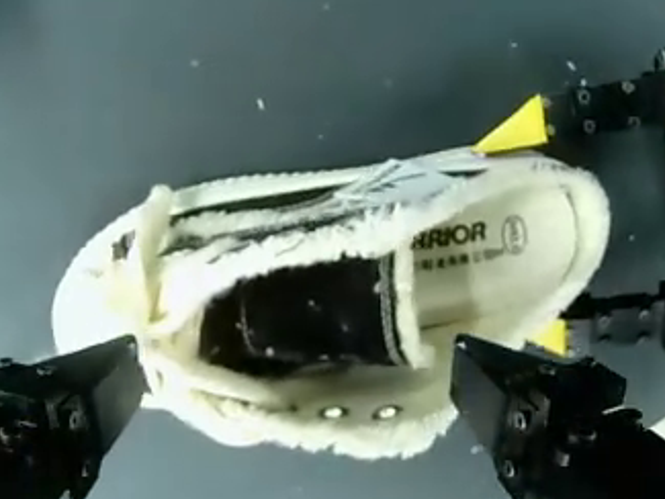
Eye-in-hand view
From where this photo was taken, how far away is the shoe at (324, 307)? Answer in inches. 5.8 inches
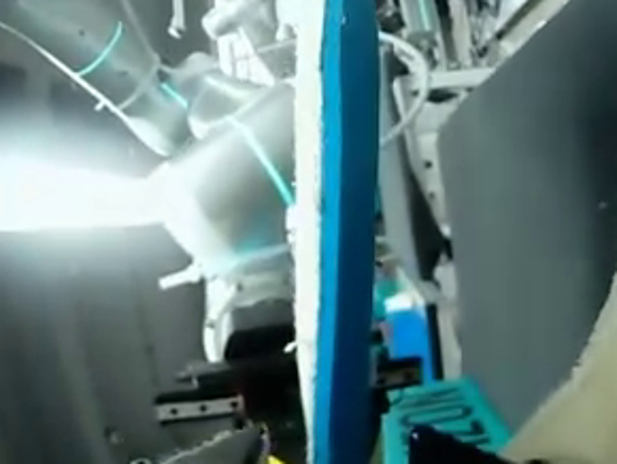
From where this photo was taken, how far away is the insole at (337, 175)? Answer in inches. 2.8 inches
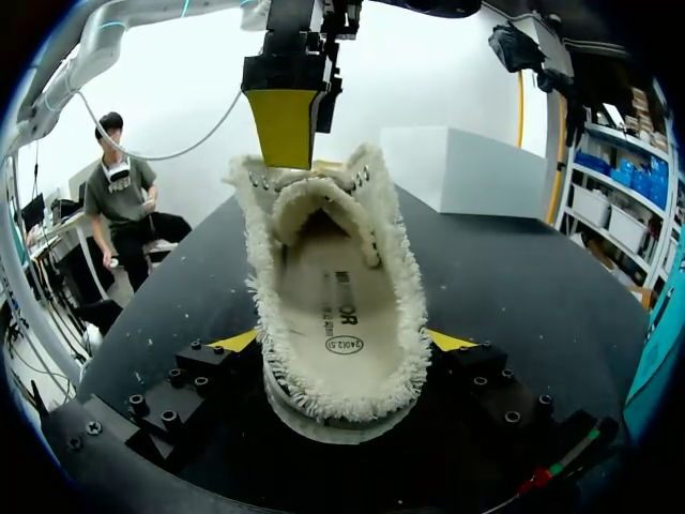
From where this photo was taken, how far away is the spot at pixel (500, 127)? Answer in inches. 50.5 inches
